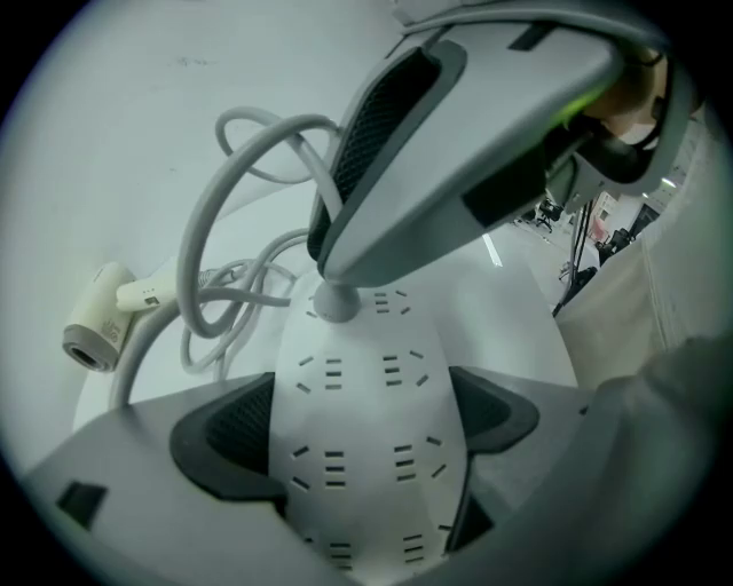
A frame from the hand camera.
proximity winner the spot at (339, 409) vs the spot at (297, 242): The spot at (339, 409).
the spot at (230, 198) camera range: 28.2 cm.
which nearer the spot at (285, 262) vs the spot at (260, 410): The spot at (260, 410).
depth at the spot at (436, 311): 14.4 cm.
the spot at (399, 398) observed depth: 7.6 cm.
